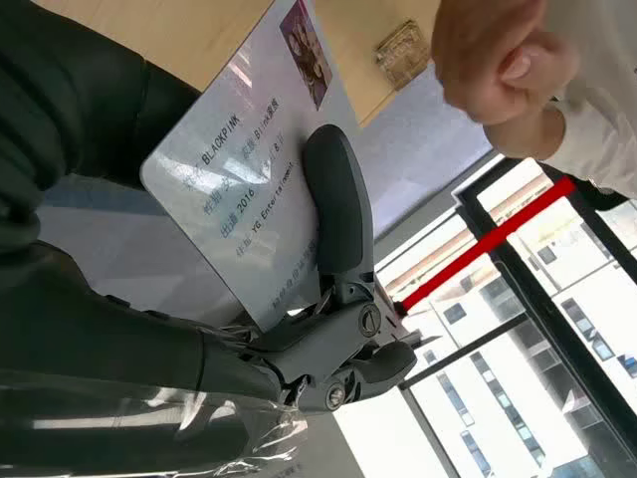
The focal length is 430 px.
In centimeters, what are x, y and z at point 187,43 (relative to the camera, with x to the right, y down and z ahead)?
(-11.8, -17.8, 39.5)

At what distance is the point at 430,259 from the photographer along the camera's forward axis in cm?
401.1

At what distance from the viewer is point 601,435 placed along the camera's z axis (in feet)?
10.018

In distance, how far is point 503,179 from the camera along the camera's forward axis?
147.14 inches

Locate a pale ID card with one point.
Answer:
(240, 169)

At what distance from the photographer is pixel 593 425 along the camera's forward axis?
121.61 inches

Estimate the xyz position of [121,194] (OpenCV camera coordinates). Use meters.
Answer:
(-0.753, -0.170, 1.679)

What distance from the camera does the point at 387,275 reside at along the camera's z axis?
4231 millimetres

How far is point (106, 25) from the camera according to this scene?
0.346 m

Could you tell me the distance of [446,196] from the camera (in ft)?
12.237

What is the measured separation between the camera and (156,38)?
1.231 ft
